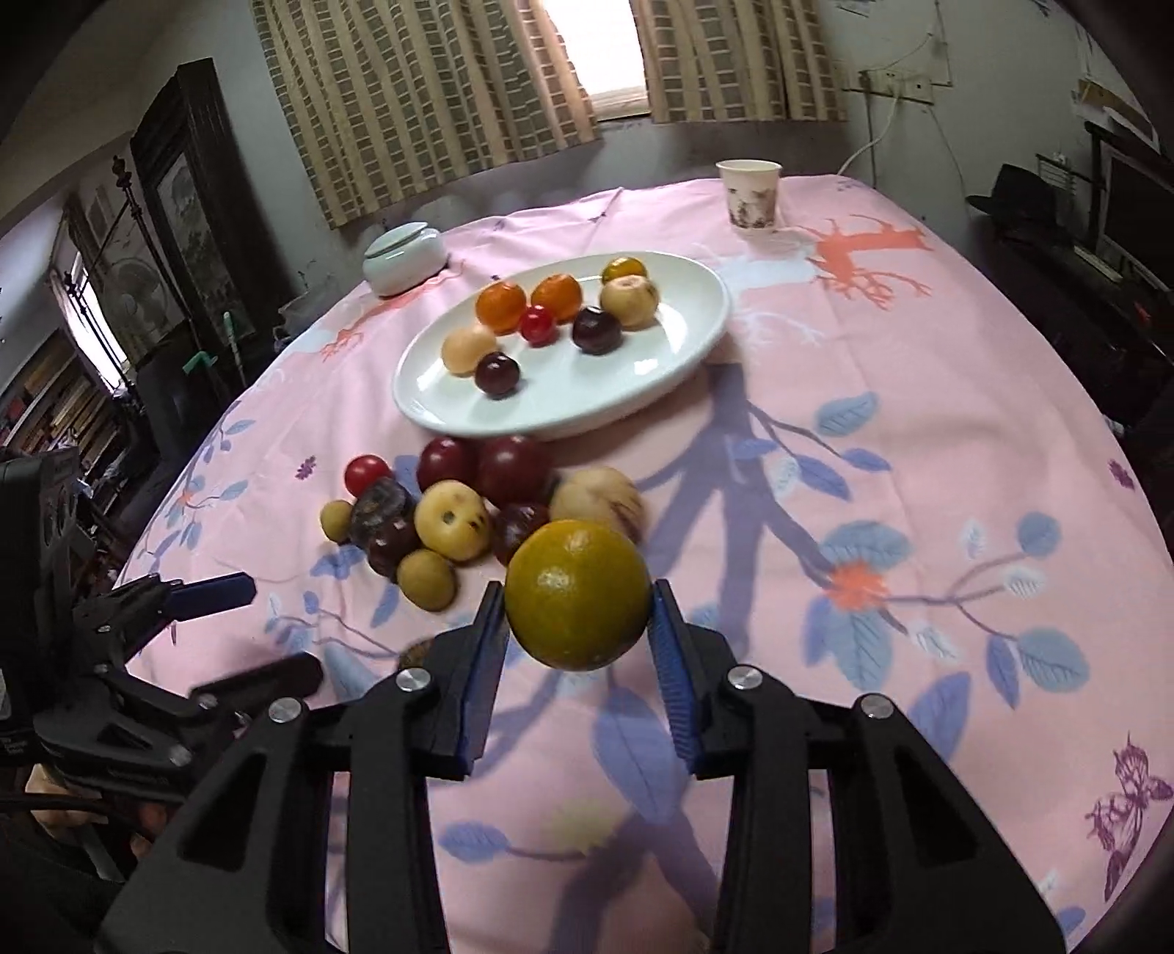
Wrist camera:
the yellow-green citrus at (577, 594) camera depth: 10.4 centimetres
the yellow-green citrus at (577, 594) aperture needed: 3.7 centimetres
